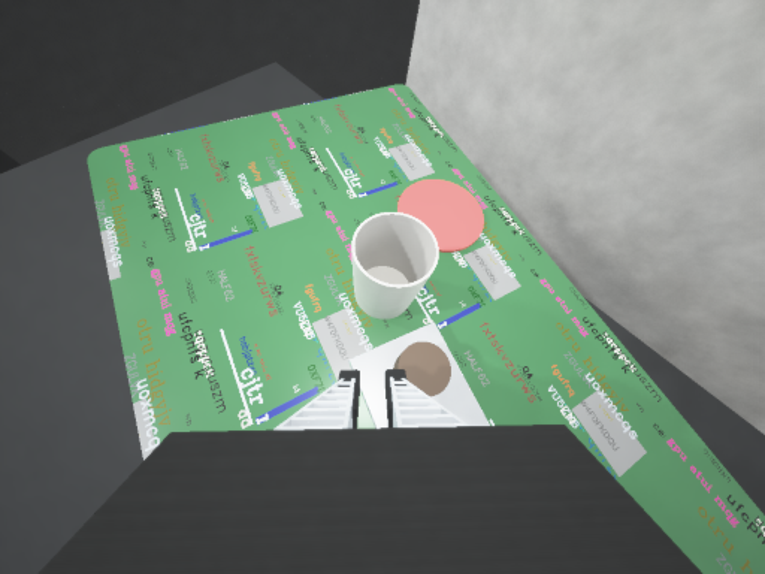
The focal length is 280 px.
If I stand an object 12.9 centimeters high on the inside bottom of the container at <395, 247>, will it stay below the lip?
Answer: no
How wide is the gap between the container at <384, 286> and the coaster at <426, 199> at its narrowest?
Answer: 3.8 centimeters
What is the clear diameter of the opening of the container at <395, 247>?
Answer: 5.5 centimeters
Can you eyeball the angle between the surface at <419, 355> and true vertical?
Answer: 90°
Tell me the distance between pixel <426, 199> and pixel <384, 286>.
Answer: 16.2 centimeters
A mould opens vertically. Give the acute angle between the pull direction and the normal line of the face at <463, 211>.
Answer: 0°
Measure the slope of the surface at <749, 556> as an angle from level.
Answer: 0°
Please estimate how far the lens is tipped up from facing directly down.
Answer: 25°
